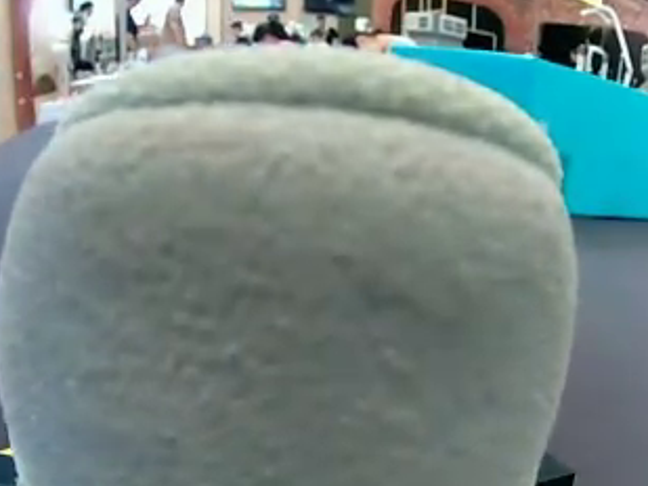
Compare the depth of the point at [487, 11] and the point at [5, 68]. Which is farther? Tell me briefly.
the point at [487, 11]
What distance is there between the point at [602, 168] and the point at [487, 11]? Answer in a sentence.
That's roughly 6.19 m.
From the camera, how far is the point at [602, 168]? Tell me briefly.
Close to 0.37 m.
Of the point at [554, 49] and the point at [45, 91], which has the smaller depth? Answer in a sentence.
Pretty sure it's the point at [45, 91].
